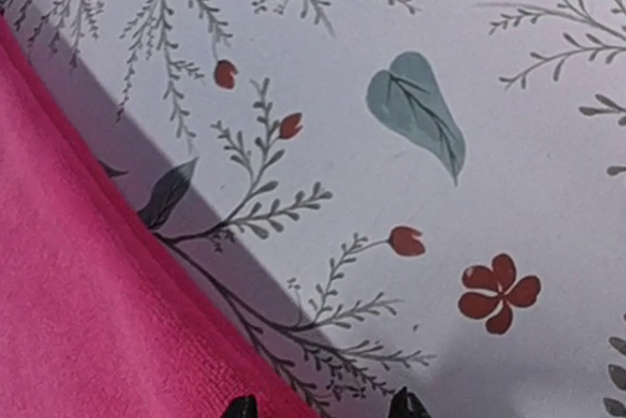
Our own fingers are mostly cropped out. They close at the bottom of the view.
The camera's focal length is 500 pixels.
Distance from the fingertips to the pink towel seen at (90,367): 2.9 inches.
